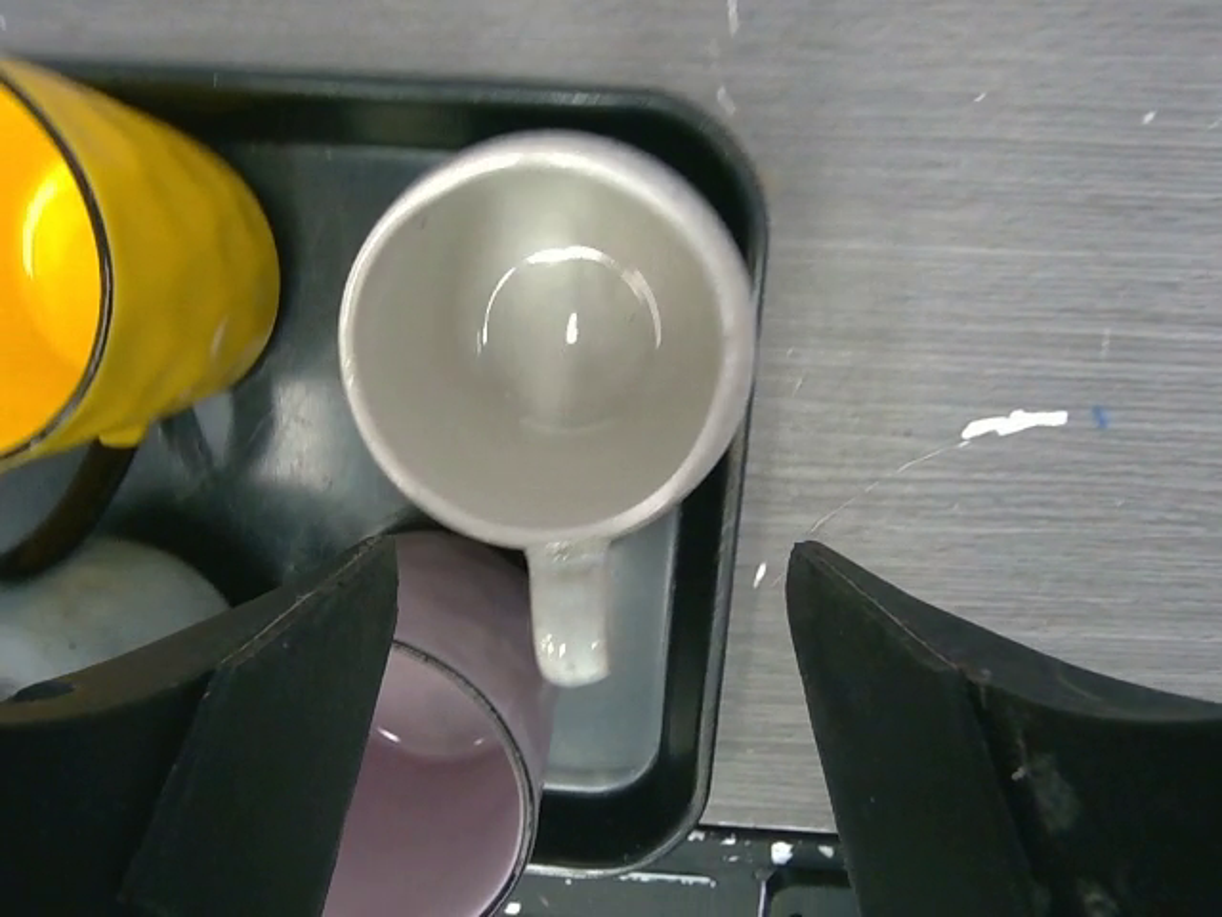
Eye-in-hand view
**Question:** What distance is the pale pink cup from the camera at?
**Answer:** The depth is 211 millimeters.

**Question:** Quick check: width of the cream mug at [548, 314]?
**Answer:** Approximately 82 millimeters.

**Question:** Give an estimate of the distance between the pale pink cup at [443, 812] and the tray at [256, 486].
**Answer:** They're about 119 millimeters apart.

